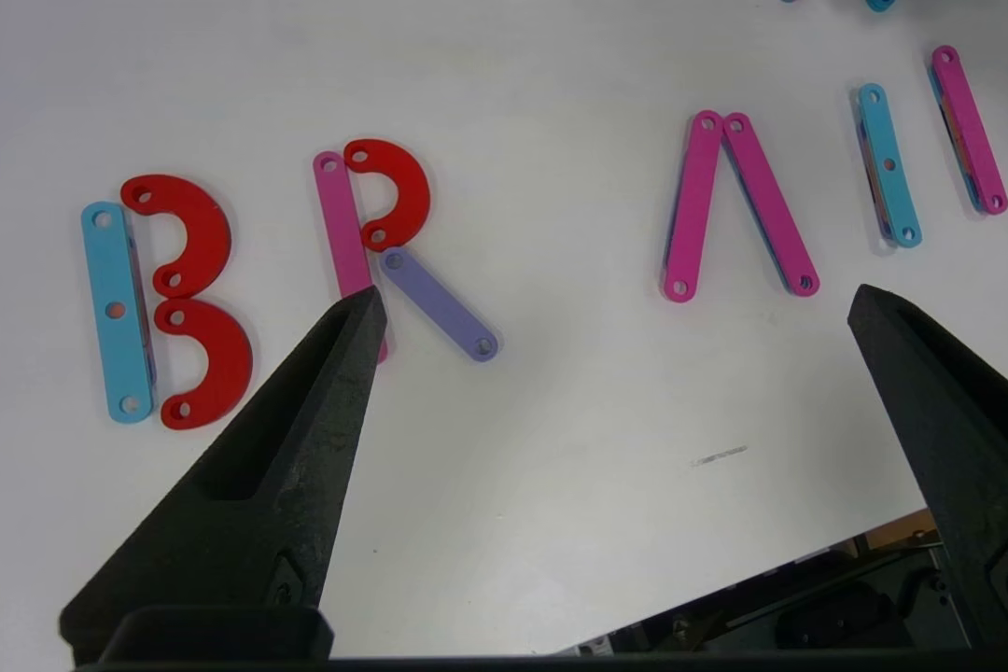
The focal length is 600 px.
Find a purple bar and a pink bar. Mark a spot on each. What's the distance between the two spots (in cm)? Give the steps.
Purple bar: at (438, 304), depth ≈ 35.1 cm
Pink bar: at (344, 238), depth ≈ 34.9 cm
Offset in the image plane ≈ 6.6 cm
Depth offset = 35.1 - 34.9 = 0.2 cm
Total distance = sqrt(offset in the image plane^2 + depth offset^2) = sqrt(6.6^2 + 0.2^2) = 6.6 cm
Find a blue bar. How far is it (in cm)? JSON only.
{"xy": [116, 313], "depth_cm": 31.9}
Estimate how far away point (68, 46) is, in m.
0.35
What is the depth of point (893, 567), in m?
0.48
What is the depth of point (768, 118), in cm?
41.6
